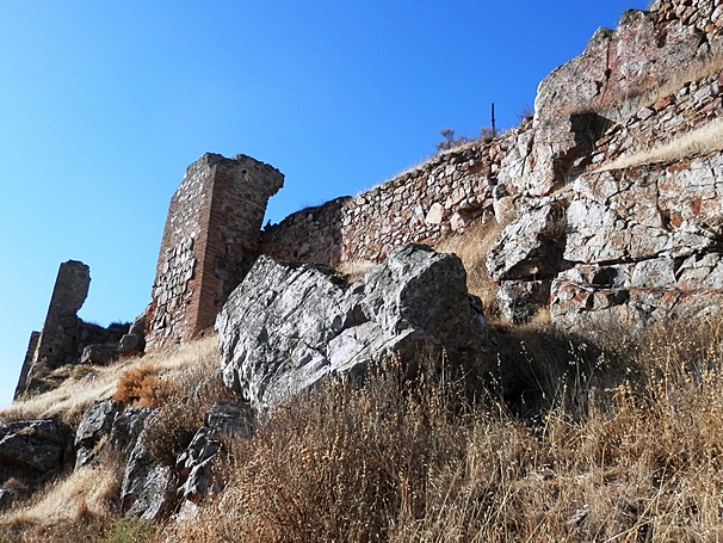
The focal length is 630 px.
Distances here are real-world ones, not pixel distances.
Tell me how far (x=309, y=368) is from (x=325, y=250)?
884 cm

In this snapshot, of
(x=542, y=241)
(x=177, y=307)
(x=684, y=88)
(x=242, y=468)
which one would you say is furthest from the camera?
(x=177, y=307)

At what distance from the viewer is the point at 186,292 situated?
1419 centimetres

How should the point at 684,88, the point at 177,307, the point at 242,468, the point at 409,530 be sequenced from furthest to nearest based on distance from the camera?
the point at 177,307, the point at 684,88, the point at 242,468, the point at 409,530

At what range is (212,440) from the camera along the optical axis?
218 inches

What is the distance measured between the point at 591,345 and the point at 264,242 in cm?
1085

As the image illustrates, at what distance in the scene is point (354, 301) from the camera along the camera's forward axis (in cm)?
578

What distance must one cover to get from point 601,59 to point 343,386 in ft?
27.9

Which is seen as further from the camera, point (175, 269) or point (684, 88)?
point (175, 269)

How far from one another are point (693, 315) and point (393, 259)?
2614 mm

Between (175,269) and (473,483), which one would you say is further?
(175,269)

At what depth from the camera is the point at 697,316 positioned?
547 cm

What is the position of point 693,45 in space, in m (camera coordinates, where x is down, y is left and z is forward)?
(-3.46, -5.08, 9.76)

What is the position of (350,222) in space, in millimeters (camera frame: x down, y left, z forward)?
(-1076, 256, 13842)

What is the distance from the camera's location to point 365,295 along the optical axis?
18.9ft

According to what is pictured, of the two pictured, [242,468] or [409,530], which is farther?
[242,468]

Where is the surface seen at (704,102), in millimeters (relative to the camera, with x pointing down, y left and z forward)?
(-2285, -4609, 8615)

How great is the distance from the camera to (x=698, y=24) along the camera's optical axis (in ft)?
32.4

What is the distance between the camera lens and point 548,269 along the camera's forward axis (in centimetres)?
714

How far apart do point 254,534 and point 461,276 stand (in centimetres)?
280

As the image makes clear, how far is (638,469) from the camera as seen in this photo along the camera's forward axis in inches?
139

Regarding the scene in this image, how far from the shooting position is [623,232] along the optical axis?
672cm

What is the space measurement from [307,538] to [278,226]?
1219cm
